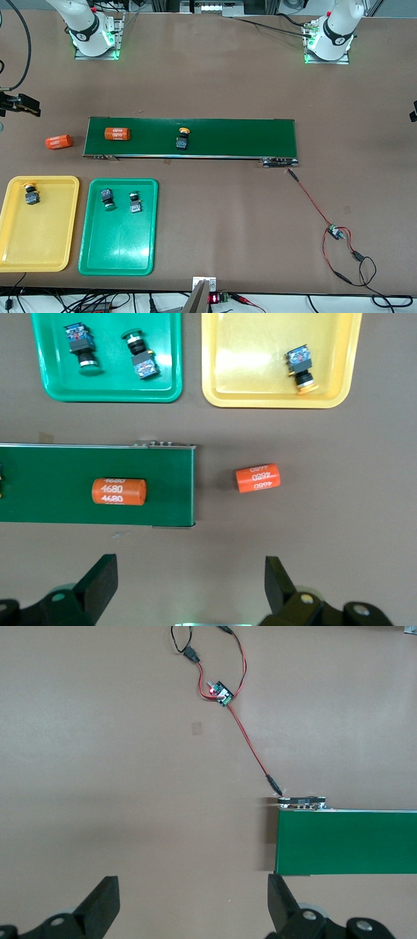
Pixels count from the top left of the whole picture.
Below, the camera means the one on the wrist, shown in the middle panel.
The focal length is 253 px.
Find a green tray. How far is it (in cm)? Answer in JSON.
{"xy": [110, 391], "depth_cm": 47.2}
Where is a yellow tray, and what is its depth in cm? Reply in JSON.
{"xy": [260, 377], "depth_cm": 47.0}
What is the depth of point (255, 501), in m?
0.545
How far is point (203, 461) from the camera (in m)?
0.519
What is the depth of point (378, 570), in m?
0.594
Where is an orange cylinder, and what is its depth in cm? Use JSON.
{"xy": [118, 491], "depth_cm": 43.5}
